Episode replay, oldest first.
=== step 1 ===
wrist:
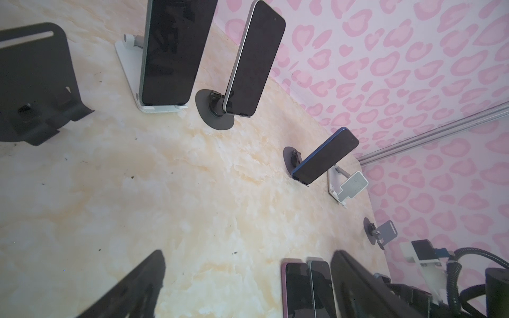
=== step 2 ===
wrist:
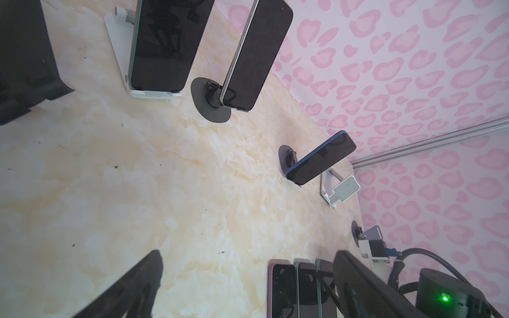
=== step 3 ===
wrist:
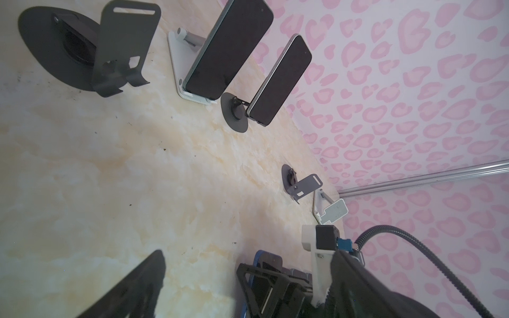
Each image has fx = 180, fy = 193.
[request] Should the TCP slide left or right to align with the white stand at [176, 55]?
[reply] It's left for the white stand at [176, 55].
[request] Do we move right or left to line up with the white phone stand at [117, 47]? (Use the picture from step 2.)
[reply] I'd say left.
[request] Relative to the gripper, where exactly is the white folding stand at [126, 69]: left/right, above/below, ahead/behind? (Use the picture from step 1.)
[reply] Approximately 0.166 meters left, 0.081 meters up and 0.216 meters forward.
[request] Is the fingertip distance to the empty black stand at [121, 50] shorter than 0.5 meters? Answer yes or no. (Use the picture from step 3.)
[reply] Yes
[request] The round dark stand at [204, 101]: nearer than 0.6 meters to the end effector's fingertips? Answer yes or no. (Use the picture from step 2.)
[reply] Yes
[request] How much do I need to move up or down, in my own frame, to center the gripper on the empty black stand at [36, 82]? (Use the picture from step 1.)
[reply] Offset is 0.075 meters up.
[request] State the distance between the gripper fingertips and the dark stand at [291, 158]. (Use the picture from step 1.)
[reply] It measures 0.385 meters.
